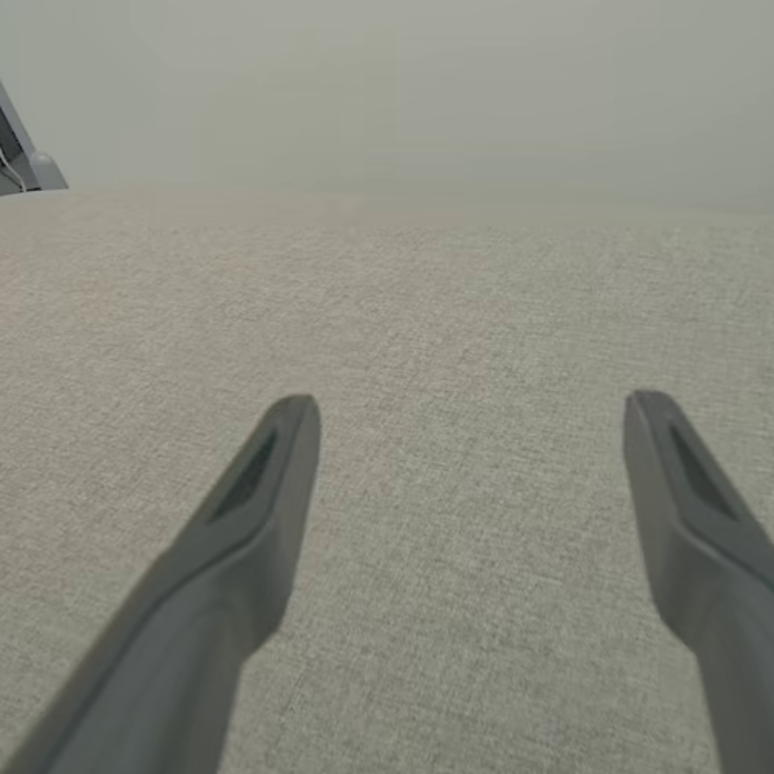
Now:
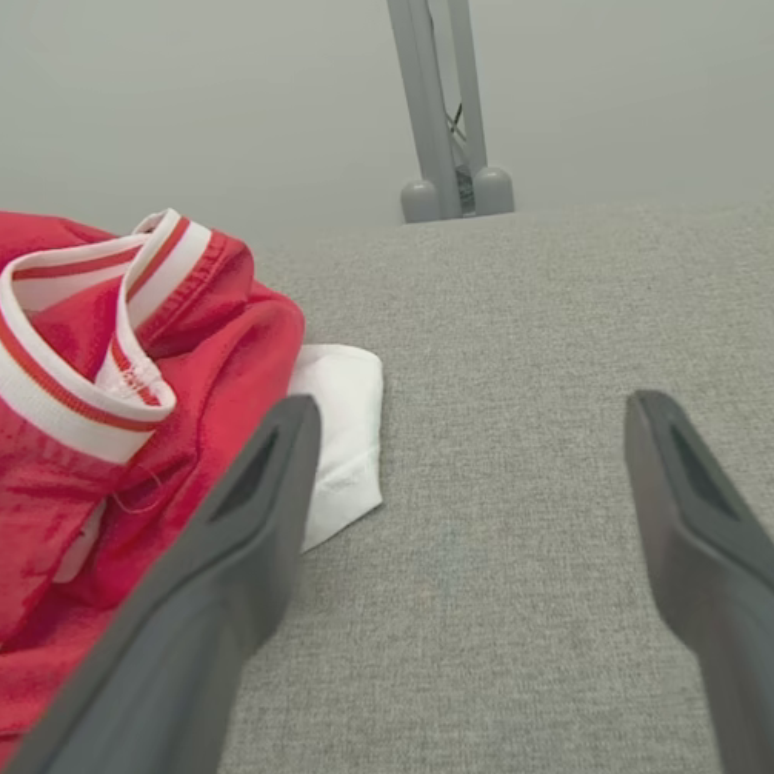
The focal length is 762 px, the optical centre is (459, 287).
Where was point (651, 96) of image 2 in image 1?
out of view
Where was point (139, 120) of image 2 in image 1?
[541, 53]
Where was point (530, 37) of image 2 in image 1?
out of view
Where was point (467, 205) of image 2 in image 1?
out of view
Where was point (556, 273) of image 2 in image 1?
out of view
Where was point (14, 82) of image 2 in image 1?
out of view
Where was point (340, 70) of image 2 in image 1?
out of view
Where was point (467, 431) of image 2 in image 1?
out of view
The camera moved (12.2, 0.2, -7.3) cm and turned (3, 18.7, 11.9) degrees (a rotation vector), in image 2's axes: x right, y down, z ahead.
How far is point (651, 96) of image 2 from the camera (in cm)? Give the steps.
Match in image 1: out of view, so can't triangulate
Depth ≈ 71.4 cm
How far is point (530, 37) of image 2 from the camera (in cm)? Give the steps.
Match in image 1: out of view, so can't triangulate
Depth ≈ 68.5 cm
